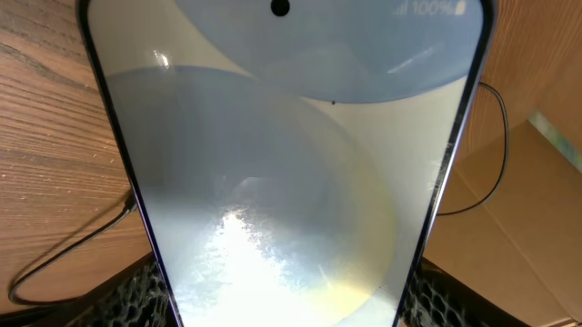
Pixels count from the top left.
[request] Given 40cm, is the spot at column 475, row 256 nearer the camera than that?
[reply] nope
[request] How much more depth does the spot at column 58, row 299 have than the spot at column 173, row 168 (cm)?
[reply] 30.6cm more distance.
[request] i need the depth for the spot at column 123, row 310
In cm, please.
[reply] Somewhere near 6.9cm.
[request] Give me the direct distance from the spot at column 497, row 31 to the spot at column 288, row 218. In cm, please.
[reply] Straight line: 33.7cm.
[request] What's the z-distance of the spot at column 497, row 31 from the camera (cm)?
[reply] 29.5cm from the camera.
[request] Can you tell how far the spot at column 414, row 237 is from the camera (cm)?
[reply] The camera is 7.7cm from the spot at column 414, row 237.
